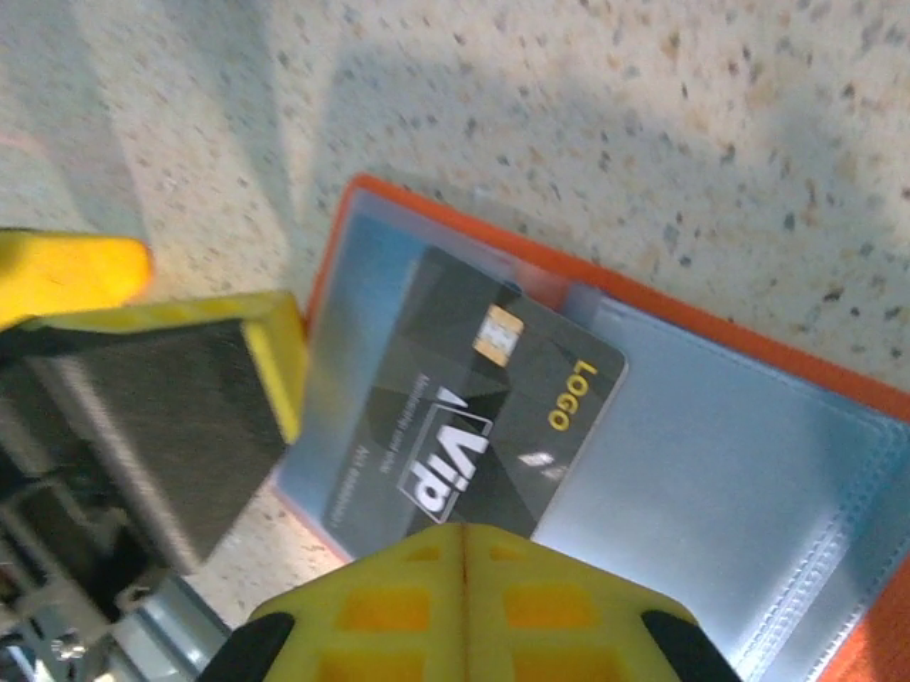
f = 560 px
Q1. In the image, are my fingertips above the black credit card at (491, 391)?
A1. No.

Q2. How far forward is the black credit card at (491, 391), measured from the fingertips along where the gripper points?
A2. Roughly 0.04 m.

